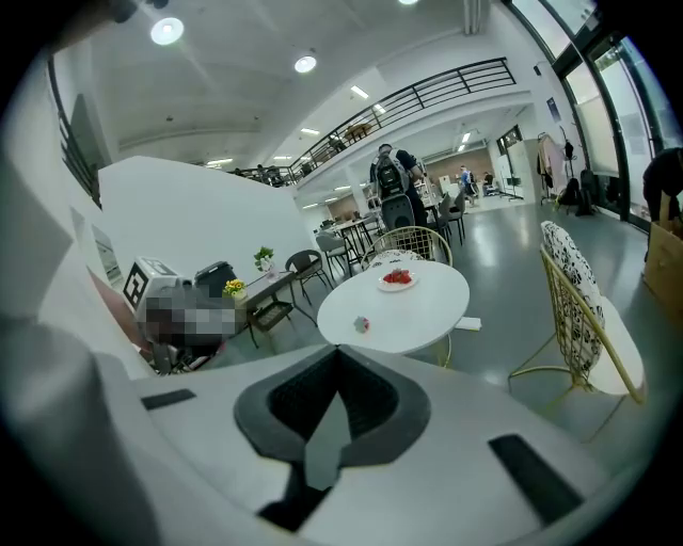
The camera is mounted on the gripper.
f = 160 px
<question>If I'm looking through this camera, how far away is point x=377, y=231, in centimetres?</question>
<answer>377.1 centimetres</answer>
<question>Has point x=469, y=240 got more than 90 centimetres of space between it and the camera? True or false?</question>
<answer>True</answer>
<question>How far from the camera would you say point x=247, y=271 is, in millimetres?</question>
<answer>2766 millimetres</answer>
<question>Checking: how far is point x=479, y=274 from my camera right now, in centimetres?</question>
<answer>136.2 centimetres</answer>
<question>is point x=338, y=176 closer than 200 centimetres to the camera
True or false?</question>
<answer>False</answer>
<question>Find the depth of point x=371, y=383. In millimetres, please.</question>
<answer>68 millimetres</answer>
